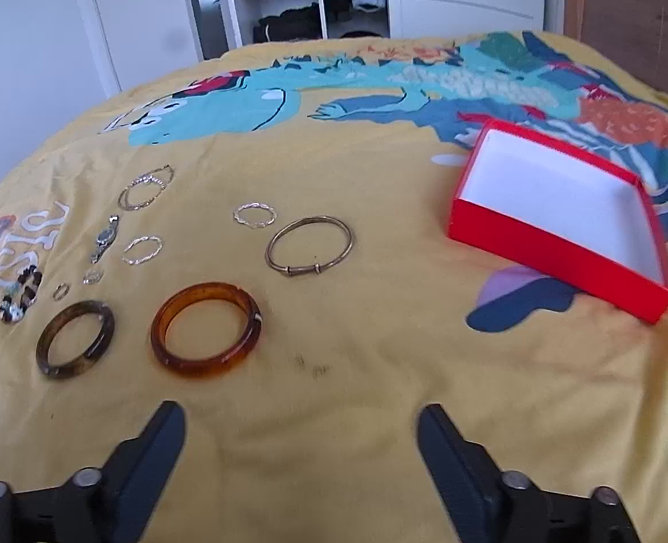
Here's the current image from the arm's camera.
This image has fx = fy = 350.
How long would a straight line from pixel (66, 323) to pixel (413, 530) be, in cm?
29 centimeters
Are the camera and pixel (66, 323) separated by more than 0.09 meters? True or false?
true
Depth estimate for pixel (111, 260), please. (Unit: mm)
286 millimeters
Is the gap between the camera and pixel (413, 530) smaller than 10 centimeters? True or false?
false
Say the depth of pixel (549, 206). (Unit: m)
0.30 meters
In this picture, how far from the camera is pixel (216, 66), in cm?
92 centimeters
